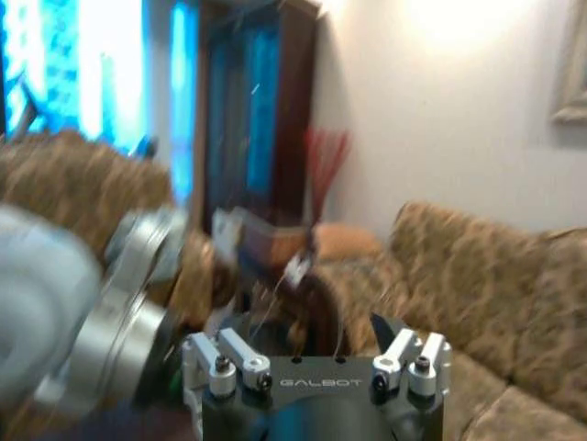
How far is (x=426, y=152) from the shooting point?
2.005m

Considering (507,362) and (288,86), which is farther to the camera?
(288,86)

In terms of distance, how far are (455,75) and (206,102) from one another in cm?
287.5

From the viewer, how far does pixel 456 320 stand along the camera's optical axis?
60.02 inches

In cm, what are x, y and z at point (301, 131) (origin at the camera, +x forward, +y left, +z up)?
(277.5, -4.6, 64.2)

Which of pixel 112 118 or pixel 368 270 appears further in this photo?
pixel 112 118

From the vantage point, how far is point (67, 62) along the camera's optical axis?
3050 millimetres

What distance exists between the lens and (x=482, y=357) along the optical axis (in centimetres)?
142.0

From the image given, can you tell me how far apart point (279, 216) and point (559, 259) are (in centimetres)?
163.2

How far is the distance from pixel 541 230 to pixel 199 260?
1.769m

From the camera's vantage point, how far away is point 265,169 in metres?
2.767

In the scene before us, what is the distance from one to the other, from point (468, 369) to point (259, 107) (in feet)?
7.556

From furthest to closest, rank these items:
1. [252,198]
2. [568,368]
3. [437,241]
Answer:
1. [252,198]
2. [437,241]
3. [568,368]

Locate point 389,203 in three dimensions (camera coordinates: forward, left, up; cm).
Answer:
(222.6, -69.5, 11.5)

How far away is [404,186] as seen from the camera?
2129 millimetres

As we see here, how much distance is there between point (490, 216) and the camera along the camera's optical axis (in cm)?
171.9

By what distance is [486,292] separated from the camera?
57.24 inches

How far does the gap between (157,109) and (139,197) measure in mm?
2200

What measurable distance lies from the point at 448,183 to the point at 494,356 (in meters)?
0.836

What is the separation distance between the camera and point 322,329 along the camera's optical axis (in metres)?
1.468

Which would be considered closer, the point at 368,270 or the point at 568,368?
the point at 568,368

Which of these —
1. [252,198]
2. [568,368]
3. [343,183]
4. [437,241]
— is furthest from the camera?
[252,198]

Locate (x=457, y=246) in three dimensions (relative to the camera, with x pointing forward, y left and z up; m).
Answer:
(1.575, -0.855, -0.091)
